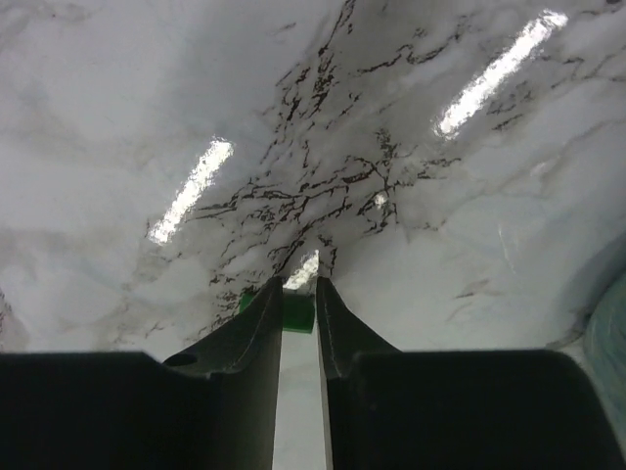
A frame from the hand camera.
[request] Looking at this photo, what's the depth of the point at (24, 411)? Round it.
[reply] It's about 0.03 meters away.
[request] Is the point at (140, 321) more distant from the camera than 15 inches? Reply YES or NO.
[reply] NO
